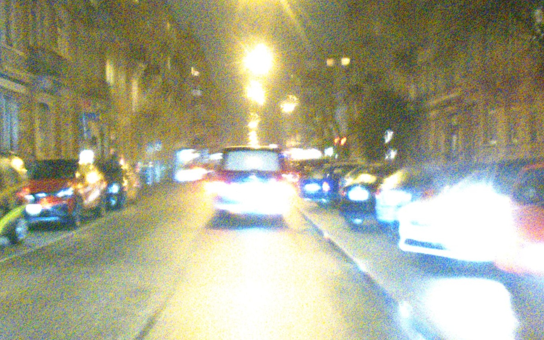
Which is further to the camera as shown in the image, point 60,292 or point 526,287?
point 60,292

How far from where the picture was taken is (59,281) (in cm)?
874

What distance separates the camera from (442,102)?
4075cm

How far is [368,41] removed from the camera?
6006 centimetres

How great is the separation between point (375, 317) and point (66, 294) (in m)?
3.59

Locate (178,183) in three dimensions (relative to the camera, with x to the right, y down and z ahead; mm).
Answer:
(-7573, 1012, 53541)

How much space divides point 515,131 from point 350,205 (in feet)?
59.7

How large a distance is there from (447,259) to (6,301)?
582 cm

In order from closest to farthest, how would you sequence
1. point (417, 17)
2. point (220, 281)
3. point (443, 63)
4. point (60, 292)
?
1. point (60, 292)
2. point (220, 281)
3. point (417, 17)
4. point (443, 63)

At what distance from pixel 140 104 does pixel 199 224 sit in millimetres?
32598

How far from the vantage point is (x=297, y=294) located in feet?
25.9

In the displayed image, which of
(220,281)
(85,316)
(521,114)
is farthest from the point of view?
(521,114)

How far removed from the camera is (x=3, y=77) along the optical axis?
21.2m

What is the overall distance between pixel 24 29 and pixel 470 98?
23.3 m

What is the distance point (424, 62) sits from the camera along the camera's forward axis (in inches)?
1779

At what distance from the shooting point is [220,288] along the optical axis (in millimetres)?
8308

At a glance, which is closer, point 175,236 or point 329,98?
point 175,236

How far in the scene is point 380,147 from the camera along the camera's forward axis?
1843 inches

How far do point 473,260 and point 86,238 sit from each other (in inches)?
314

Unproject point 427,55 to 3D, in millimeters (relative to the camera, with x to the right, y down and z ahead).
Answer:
(10473, -7366, 44773)

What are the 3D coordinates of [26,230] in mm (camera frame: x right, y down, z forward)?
(-4474, 1038, 12092)

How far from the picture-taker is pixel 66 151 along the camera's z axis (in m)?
29.3

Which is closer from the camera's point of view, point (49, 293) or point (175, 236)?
point (49, 293)
